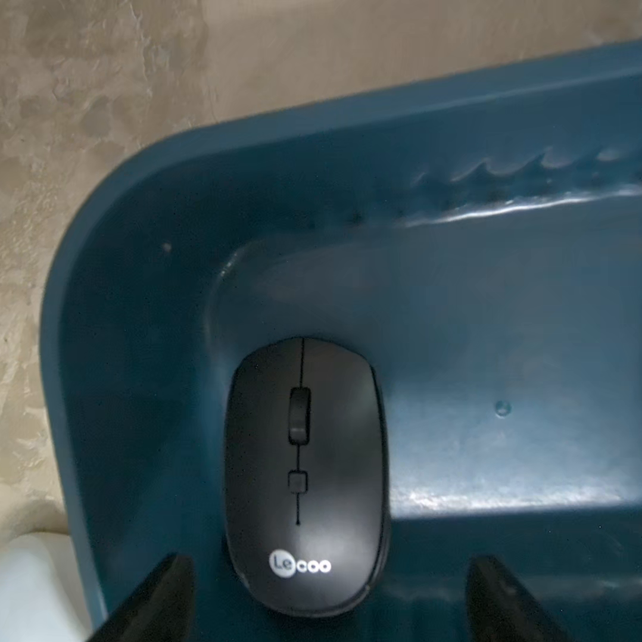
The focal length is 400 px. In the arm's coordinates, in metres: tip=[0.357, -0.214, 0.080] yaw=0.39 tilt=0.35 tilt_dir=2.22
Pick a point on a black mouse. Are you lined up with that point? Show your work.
Black mouse: pixel (307, 463)
Spot straight below the gripper: (343, 505)
Error right in the image ≈ -0.011 m
Error up in the image ≈ 0.012 m
Image right, in the arm's axes = (cos(yaw), sin(yaw)) = (cos(0.39), sin(0.39)) = (0.925, 0.380)
Image up, in the arm's axes = (-sin(yaw), cos(yaw)) = (-0.380, 0.925)
Move = error right × image right + error up × image up = -0.011 × (0.925, 0.380) + 0.012 × (-0.380, 0.925) = (-0.015, 0.007) m
Target = tip + move = (0.357, -0.214) + (-0.015, 0.007) = (0.342, -0.207) m
Distance to move = √((-0.015)² + 0.007²) = 0.017 m
Lined up (within 0.02 m)? 0.017 < 0.02, so yes
